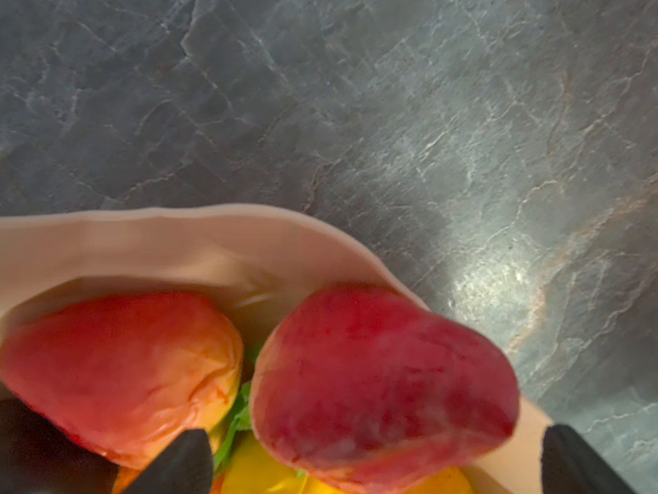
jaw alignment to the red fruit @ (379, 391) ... right: 0.003m and up: 0.018m
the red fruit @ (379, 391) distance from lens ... 0.087m
